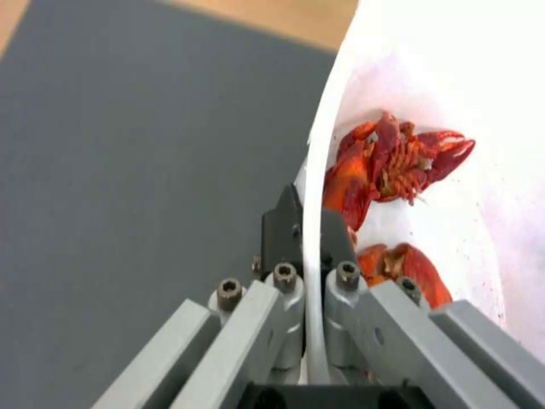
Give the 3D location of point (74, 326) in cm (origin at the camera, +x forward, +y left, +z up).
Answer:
(22.3, 16.0, -7.2)

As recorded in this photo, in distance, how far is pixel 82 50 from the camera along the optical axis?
312 millimetres

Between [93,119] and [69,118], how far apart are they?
22 millimetres

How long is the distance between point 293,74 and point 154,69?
18.1 cm

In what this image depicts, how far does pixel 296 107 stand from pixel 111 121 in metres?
0.218

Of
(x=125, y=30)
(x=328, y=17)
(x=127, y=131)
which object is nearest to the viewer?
(x=127, y=131)

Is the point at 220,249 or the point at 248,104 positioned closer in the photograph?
the point at 220,249

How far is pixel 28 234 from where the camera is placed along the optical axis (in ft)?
0.773

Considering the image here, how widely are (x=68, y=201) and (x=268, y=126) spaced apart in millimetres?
216

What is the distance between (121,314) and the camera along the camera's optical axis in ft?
0.769

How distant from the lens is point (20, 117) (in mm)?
267

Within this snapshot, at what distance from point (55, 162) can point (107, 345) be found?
0.468 feet

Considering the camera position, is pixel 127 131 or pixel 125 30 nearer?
pixel 127 131

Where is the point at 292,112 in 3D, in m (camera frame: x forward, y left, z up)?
(0.361, -0.027, 0.093)

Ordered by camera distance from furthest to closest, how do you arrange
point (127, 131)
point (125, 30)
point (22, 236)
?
point (125, 30) > point (127, 131) > point (22, 236)

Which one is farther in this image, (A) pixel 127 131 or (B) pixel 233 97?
(B) pixel 233 97

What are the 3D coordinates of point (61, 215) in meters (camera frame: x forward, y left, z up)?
(0.247, 0.190, -0.005)

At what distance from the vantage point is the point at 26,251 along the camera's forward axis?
0.231 meters

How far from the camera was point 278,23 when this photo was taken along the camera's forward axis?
1.371 feet

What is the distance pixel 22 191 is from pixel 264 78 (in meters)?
0.274

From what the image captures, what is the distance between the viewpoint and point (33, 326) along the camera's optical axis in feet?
0.707

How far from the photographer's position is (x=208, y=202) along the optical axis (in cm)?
28.9

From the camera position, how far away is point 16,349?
0.208 m
